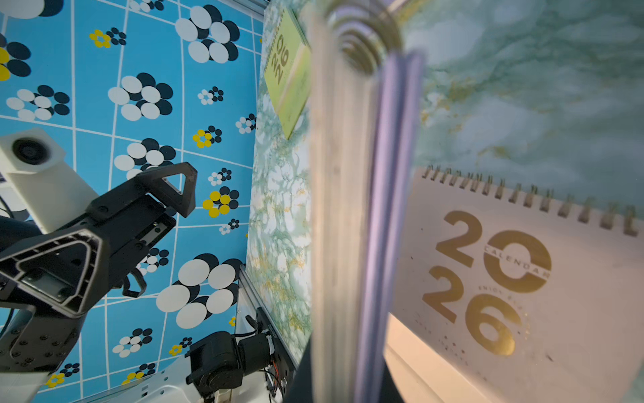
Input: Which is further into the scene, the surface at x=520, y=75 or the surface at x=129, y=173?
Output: the surface at x=129, y=173
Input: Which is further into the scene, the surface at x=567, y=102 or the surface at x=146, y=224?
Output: the surface at x=146, y=224
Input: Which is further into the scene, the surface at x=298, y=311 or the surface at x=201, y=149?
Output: the surface at x=201, y=149
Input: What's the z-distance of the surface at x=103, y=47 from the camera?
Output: approx. 500mm
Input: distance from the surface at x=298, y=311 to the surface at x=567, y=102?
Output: approx. 413mm
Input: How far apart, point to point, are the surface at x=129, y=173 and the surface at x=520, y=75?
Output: approx. 760mm
